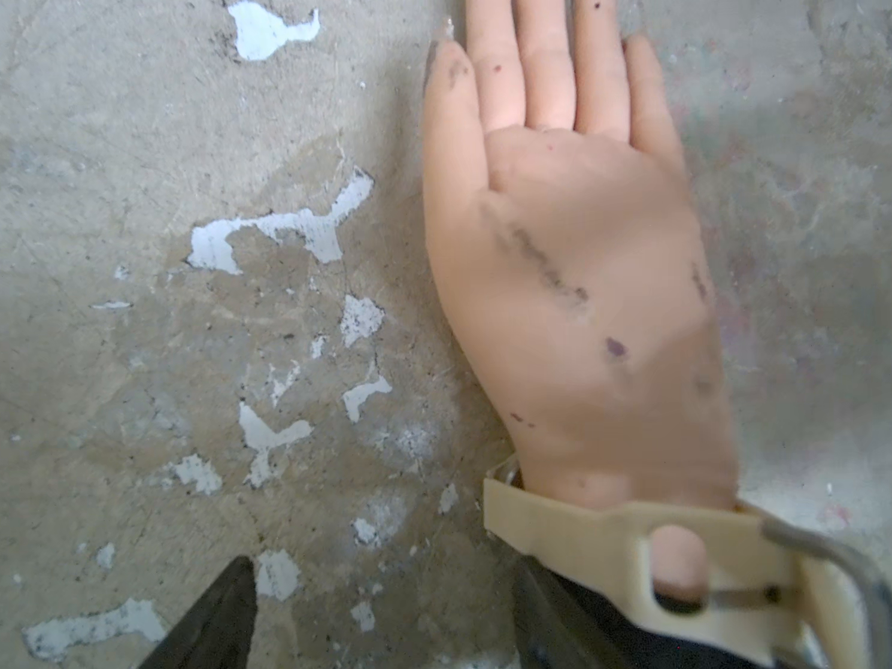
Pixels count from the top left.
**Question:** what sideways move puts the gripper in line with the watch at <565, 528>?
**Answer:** right: 37 millimetres

